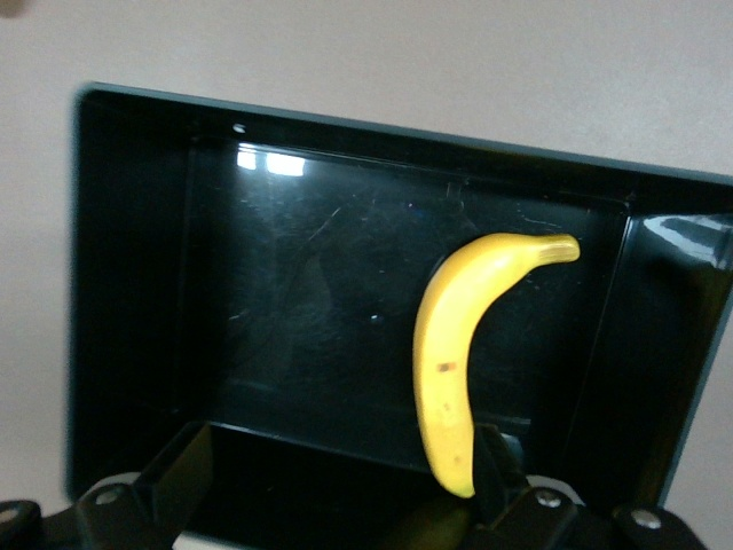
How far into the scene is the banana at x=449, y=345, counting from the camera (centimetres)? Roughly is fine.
27 centimetres
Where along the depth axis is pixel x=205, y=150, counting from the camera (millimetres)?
313 millimetres
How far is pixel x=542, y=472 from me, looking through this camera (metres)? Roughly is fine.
0.32 metres
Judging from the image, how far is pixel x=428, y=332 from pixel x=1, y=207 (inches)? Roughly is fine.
14 inches
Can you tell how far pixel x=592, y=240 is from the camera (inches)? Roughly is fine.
11 inches
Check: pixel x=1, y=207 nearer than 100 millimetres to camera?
no
